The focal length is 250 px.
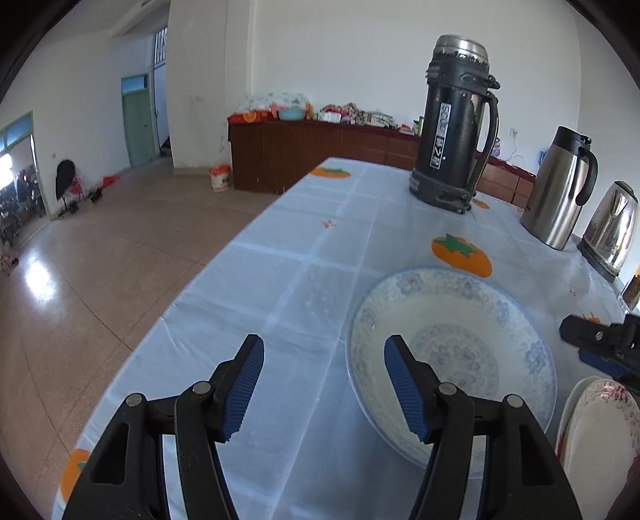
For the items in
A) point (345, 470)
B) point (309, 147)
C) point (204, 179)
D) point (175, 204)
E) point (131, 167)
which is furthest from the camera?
point (131, 167)

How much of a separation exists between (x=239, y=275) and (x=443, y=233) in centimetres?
28.0

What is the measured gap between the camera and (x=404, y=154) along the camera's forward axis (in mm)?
1796

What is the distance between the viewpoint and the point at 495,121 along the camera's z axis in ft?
0.889

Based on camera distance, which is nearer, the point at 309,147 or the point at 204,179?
the point at 309,147

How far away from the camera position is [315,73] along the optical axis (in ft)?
6.123

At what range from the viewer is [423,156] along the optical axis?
1.229ft

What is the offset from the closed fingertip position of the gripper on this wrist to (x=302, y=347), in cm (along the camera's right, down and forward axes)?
(-1.5, 1.8, 4.5)

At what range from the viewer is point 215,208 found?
2193mm

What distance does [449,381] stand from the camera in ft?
0.499

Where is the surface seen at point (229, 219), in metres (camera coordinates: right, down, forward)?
(-0.826, -0.494, 2.030)

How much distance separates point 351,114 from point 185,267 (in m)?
1.954

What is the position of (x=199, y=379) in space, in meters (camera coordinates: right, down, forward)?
(-0.088, 0.073, 0.147)

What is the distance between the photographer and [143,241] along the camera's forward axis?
175.1cm

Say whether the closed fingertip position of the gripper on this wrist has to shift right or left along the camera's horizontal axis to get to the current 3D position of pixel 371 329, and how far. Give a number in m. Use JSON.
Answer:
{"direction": "right", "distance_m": 0.035}

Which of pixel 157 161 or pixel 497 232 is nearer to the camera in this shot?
pixel 497 232

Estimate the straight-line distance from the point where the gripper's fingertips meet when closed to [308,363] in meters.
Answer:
0.045

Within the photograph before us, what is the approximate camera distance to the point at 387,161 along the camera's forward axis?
1.889 m

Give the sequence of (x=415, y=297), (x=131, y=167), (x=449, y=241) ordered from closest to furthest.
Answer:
(x=415, y=297) < (x=449, y=241) < (x=131, y=167)

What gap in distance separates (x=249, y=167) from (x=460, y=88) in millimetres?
2434

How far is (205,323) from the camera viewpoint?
0.608 feet

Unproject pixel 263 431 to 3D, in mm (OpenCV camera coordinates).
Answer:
(-36, 95, 125)

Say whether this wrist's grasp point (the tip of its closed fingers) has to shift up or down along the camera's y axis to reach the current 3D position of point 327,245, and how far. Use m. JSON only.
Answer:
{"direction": "up", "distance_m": 0.069}

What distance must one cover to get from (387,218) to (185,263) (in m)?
1.609

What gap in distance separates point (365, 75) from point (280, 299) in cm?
250.7
